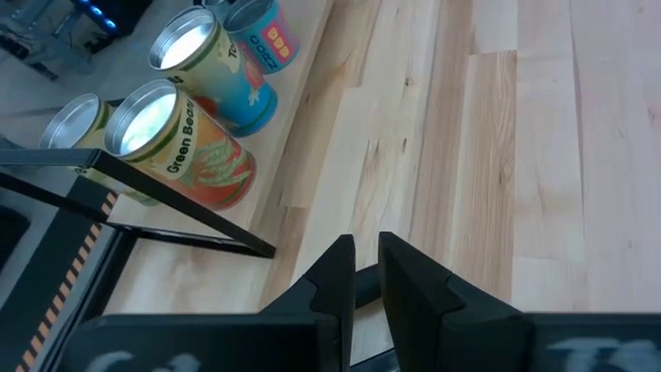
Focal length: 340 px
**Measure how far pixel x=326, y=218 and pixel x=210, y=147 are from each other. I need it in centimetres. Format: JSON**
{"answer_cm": 12.3}

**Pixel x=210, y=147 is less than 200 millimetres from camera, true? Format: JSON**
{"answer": false}

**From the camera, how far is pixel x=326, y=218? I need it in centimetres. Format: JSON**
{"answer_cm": 31.8}

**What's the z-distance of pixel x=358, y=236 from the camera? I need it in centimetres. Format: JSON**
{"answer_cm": 29.8}

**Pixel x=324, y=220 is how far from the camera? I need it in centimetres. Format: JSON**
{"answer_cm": 31.8}

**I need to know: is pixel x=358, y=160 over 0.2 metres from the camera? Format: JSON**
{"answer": true}

